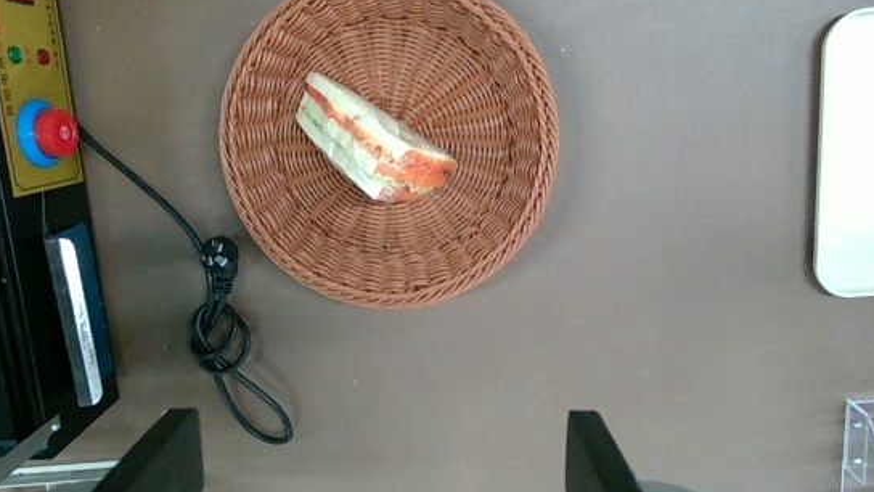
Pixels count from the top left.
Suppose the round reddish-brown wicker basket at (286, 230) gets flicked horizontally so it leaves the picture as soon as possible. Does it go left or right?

left

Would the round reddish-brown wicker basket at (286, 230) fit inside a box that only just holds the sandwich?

no

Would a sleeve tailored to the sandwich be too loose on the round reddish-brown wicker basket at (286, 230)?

no

